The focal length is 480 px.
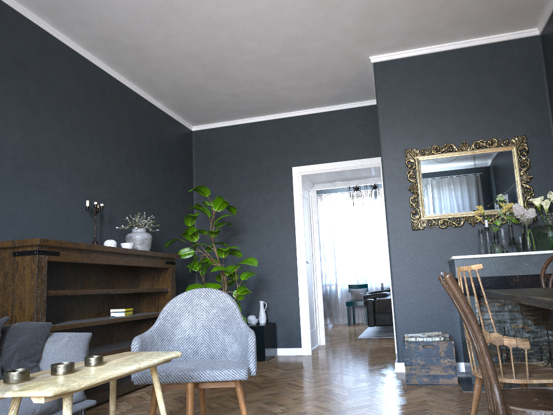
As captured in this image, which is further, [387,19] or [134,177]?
[134,177]

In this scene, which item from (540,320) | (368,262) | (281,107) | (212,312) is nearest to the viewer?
(540,320)

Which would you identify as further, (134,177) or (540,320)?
(134,177)

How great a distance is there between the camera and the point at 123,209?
4.75 meters

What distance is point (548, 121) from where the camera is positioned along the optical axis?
4231 millimetres

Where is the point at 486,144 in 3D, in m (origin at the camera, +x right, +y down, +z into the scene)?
(1.90, -0.64, 4.33)

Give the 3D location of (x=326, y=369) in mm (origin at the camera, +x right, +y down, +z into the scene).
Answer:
(480, 1480, 4599)

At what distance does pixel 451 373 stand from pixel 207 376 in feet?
7.03

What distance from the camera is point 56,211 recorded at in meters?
3.83

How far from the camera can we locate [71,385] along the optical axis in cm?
136

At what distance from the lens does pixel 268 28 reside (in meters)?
4.13

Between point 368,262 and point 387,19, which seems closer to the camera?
point 387,19

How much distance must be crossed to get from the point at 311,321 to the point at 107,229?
298 centimetres

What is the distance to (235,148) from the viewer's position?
6.28 meters

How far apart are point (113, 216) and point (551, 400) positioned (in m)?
3.94

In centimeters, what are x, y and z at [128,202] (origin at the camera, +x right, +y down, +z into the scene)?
(-150, -12, 483)

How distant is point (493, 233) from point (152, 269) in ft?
10.6

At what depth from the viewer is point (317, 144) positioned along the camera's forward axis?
235 inches

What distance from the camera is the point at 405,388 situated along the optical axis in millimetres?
3591

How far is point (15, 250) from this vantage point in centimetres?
308

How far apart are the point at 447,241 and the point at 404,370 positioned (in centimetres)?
122

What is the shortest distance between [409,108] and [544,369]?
3.00 m

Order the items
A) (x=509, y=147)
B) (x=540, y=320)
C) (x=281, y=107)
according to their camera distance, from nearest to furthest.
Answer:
(x=540, y=320) → (x=509, y=147) → (x=281, y=107)
